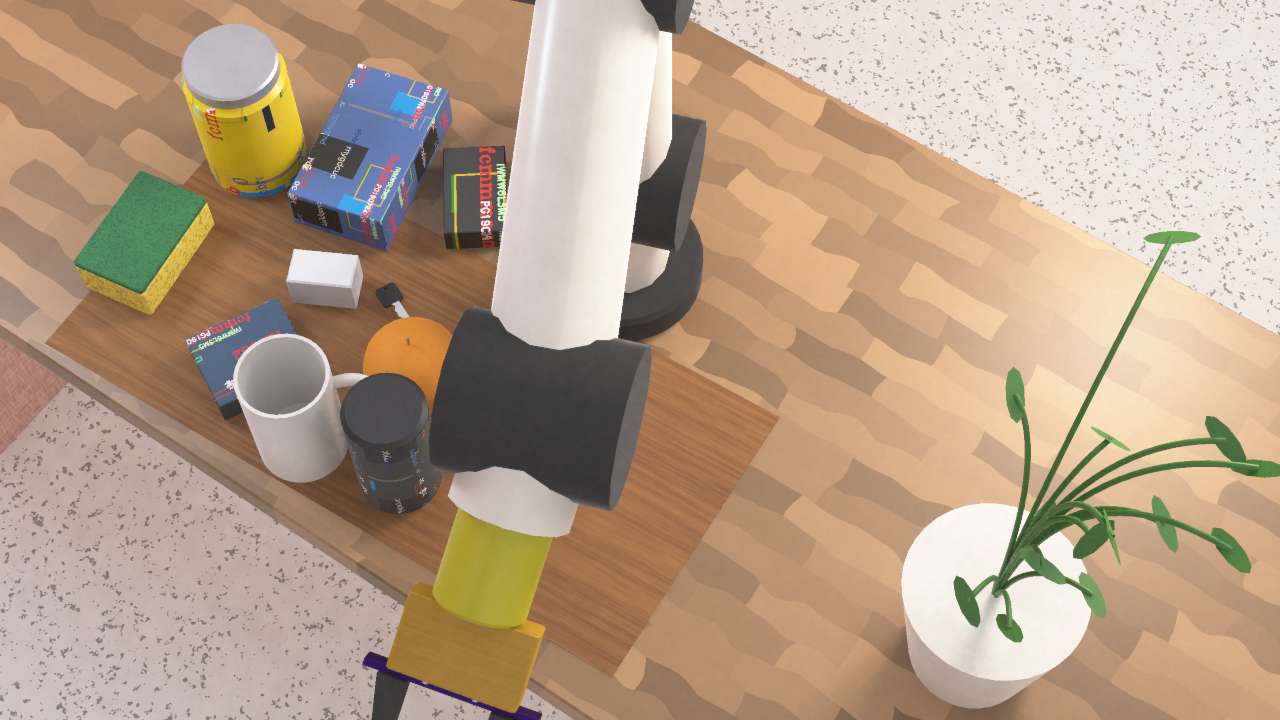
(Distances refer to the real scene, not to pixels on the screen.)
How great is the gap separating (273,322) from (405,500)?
0.200 m

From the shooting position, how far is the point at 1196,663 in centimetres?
145.4

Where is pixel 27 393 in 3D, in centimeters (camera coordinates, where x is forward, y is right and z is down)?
(226.8, -73.1, 4.0)

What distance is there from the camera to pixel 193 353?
1.552 m

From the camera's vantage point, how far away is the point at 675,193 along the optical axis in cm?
142.8

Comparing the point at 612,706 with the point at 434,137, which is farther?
the point at 434,137

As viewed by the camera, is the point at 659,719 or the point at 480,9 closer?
the point at 659,719

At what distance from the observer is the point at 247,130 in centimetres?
156.4

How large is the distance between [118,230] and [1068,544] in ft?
2.672

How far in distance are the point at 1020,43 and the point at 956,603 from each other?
1.411 m

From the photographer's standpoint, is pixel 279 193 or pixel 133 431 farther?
pixel 133 431

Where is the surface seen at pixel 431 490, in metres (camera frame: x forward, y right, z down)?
(1.502, -0.165, 0.103)

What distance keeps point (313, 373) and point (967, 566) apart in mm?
531

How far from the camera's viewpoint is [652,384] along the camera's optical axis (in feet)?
5.145

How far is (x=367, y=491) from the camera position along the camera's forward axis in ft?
4.886

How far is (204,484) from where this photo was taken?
7.441ft

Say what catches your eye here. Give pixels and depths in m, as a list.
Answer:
- box [371, 157]: 1.620 m
- can [390, 442]: 1.406 m

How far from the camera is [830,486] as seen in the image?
152.5 centimetres
